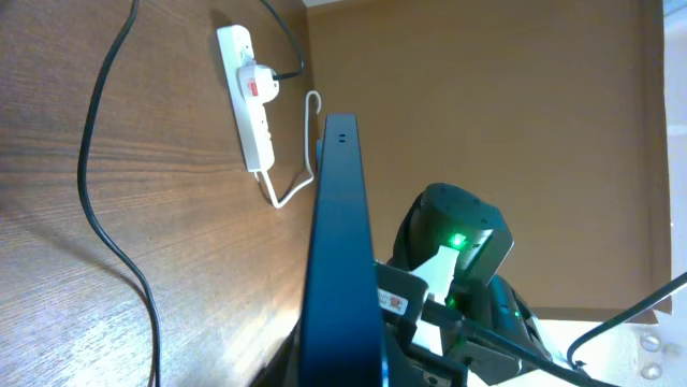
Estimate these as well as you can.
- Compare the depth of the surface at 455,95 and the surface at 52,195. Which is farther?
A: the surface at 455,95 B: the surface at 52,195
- A
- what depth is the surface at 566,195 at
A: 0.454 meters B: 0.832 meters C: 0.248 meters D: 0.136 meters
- B
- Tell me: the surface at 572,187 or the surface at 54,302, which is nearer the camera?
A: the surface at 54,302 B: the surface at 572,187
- A
